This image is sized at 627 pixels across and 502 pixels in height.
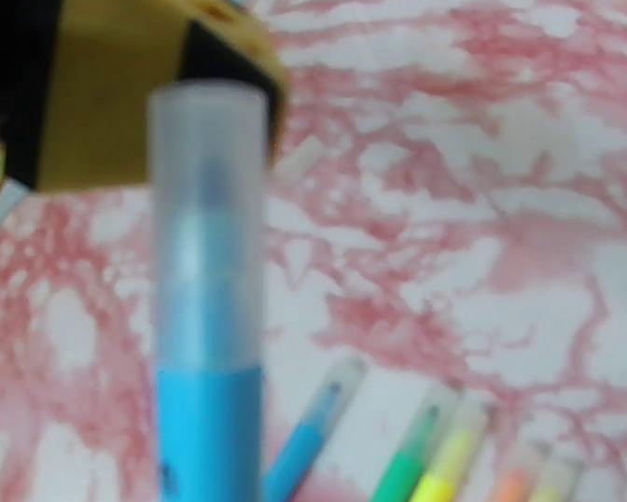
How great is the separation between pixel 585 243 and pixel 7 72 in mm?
273

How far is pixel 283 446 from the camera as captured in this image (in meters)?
0.294

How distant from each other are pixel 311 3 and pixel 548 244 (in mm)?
366

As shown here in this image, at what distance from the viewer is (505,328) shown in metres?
0.287

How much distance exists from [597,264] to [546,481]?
11.4 cm

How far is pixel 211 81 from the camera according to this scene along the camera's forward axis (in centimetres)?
9.6

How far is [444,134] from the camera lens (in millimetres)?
383

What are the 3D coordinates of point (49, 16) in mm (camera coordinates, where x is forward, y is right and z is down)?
(111, -51, -49)

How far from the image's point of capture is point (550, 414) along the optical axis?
0.252 meters

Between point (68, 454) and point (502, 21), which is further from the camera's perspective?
point (502, 21)

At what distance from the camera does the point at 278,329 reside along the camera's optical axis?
34.0cm

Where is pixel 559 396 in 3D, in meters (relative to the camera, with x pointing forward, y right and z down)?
(0.255, 0.111, 0.061)

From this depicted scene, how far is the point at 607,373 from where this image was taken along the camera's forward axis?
252 mm

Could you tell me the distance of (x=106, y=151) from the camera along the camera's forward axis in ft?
0.362

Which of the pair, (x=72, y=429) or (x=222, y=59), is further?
(x=72, y=429)

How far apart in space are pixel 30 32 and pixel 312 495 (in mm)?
230

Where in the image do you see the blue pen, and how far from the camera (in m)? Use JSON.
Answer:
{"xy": [207, 466], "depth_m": 0.075}

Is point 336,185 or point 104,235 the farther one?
point 104,235
